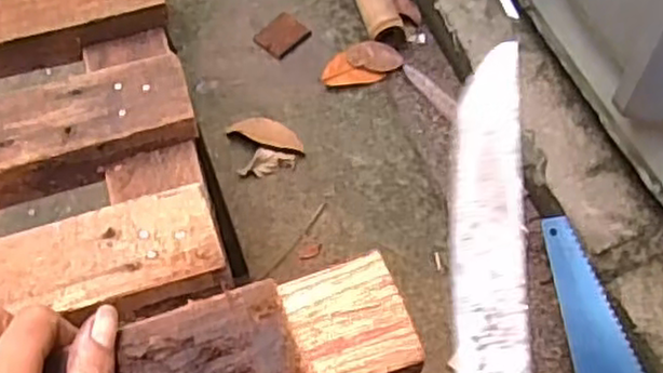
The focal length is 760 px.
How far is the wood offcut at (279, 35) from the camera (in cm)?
109.4
